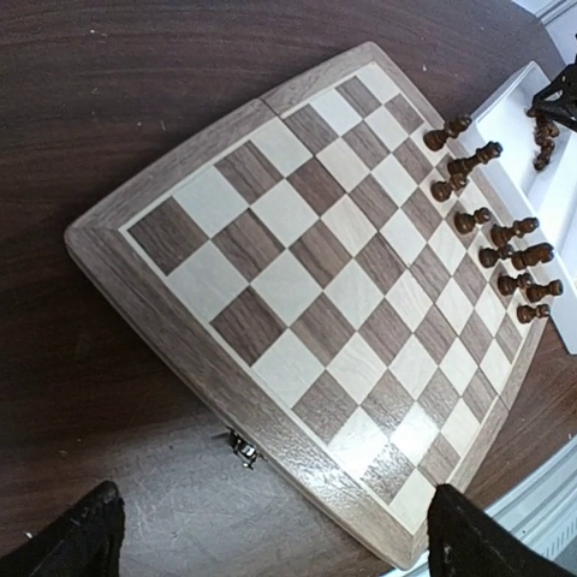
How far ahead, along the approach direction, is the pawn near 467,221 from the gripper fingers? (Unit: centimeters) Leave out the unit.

20.8

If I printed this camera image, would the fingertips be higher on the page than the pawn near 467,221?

no

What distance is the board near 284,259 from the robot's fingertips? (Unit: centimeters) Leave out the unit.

14.6

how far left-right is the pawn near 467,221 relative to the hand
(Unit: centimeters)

13.9 to the right

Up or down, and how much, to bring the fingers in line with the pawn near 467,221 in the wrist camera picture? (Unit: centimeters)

2.8 up

